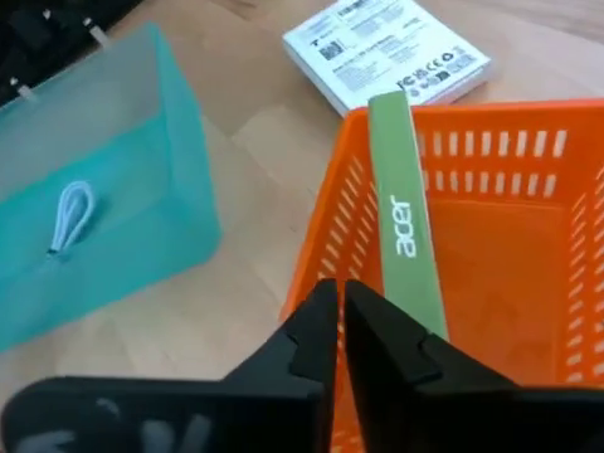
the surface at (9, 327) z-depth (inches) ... 10
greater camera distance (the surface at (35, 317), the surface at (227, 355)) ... surface at (35, 317)
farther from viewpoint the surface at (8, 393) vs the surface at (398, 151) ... surface at (8, 393)
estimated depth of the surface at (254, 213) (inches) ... 10
